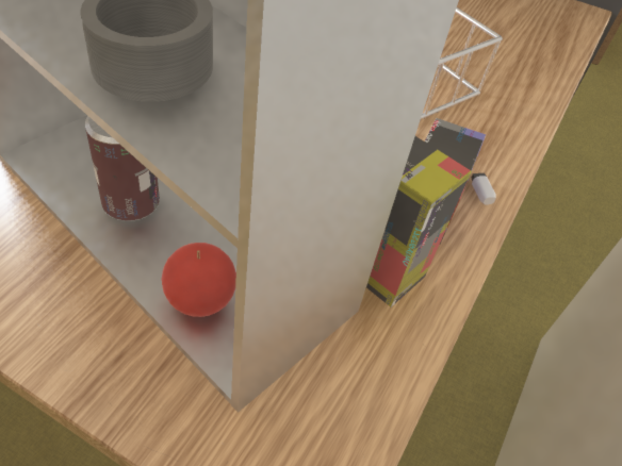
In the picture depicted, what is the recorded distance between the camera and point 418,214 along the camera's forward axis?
0.55 m

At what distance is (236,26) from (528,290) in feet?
5.22

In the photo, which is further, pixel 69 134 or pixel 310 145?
pixel 69 134

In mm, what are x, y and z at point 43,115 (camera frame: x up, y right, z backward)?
(146, -331, -731)

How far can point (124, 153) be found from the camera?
1.951 ft

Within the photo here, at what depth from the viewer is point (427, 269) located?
67.1 cm

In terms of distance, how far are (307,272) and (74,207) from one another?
0.34 metres

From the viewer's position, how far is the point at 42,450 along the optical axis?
4.593 feet

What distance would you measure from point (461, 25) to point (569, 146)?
152.8 centimetres

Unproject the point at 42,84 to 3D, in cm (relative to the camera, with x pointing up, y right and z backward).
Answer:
(17.7, -32.0, -70.5)

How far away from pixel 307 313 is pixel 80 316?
0.24 m

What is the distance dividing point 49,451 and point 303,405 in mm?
1099

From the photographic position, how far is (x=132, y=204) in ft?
2.13

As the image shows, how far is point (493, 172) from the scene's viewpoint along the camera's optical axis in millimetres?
814

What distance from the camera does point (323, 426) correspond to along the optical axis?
555 mm

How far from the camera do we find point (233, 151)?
1.411 ft

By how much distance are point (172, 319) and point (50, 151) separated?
295mm

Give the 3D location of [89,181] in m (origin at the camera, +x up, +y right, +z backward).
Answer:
(0.062, -0.263, -0.706)

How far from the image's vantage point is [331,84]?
33.1cm
